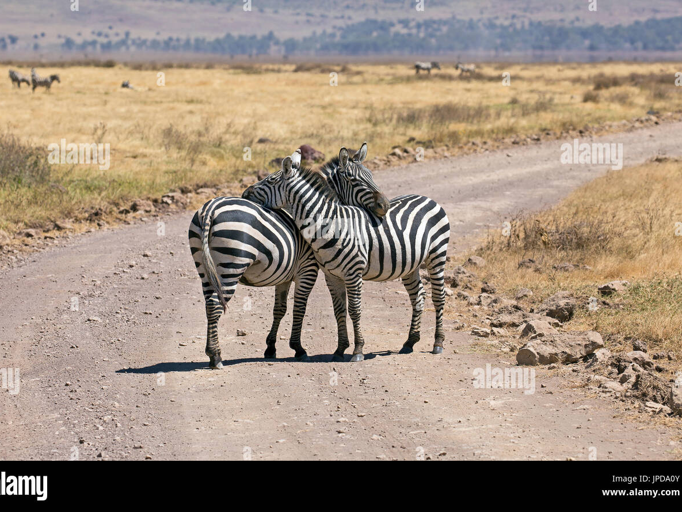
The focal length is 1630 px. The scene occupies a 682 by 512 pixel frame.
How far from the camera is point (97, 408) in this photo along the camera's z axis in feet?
47.9

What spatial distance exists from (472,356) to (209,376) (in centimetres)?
324

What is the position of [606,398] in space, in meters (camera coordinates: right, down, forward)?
(2.43, 1.30, 14.87)

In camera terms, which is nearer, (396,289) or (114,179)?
(396,289)

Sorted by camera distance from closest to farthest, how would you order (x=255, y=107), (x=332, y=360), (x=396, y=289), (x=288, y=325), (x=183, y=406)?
1. (x=183, y=406)
2. (x=332, y=360)
3. (x=288, y=325)
4. (x=396, y=289)
5. (x=255, y=107)

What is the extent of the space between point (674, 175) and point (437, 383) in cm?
2463

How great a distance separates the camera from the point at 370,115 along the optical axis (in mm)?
65318

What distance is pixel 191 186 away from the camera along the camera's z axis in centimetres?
3646

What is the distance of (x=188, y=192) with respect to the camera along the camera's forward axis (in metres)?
36.2

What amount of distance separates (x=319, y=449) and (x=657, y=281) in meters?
10.3

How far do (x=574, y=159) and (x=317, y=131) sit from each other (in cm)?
1091

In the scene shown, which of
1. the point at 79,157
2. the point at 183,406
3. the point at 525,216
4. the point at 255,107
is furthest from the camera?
the point at 255,107

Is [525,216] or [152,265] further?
[525,216]

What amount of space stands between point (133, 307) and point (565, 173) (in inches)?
952

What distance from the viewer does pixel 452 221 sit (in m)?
32.8

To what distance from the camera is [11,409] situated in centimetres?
1468

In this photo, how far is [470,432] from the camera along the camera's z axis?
13317 mm

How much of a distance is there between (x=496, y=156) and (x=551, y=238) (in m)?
22.0

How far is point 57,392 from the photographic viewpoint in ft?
50.9

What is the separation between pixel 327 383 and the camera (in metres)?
15.7

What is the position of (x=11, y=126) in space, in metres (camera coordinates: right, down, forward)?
(-11.67, -4.56, 57.55)

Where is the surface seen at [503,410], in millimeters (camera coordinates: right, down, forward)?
(1440, 1364, 14397)

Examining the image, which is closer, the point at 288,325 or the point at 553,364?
the point at 553,364
